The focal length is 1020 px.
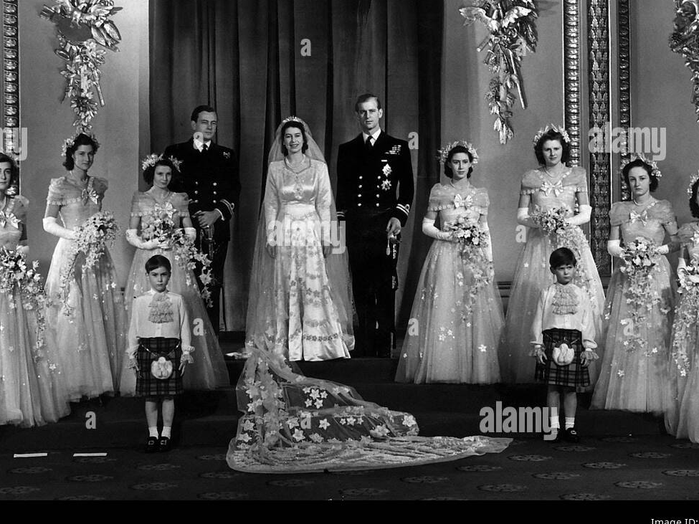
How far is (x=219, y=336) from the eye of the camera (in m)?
7.22

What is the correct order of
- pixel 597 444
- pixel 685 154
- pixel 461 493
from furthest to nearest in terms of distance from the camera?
pixel 685 154, pixel 597 444, pixel 461 493

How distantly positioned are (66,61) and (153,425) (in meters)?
3.11

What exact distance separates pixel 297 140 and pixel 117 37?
2034 mm

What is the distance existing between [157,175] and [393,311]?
1.66 metres

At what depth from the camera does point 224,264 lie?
7.20 metres

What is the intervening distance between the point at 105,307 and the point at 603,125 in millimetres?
3772

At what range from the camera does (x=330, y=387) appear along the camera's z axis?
18.0 ft

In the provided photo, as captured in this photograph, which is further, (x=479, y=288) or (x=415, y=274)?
(x=415, y=274)

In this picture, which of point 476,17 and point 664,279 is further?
point 476,17

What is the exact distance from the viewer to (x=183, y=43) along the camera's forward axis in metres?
7.39

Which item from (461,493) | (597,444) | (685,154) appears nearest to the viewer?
(461,493)

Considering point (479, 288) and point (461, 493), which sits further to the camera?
point (479, 288)

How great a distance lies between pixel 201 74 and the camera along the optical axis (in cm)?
741

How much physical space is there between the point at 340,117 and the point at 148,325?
2.86 meters

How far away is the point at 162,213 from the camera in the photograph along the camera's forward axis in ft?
19.4

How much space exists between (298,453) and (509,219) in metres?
3.10

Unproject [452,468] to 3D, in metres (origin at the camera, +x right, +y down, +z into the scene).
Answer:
(0.49, 0.98, 4.83)

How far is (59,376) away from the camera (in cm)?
554

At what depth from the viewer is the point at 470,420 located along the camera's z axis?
5504 mm

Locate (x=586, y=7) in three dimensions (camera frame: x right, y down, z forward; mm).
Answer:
(1711, -1837, 7422)

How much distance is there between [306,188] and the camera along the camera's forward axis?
606 centimetres

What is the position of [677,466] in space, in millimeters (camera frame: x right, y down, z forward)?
(1550, 968, 4872)
